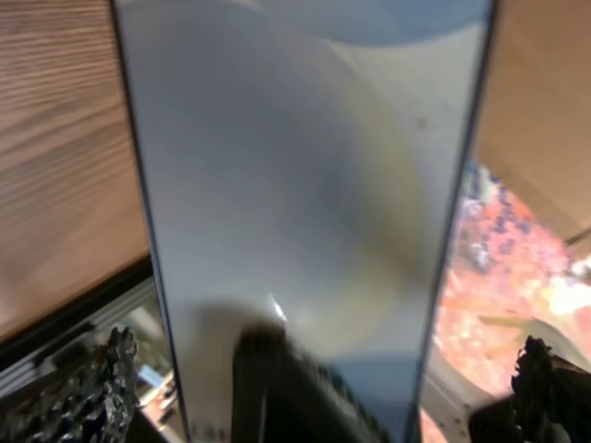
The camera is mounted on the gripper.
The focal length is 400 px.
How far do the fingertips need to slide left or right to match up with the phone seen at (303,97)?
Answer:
Left 0.5 cm.
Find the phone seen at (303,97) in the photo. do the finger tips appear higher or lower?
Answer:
Lower.
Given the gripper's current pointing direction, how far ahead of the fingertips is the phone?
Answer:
1.3 cm.
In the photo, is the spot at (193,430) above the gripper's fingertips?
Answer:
No.
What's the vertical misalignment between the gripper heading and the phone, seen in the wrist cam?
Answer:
Up 5.9 cm.
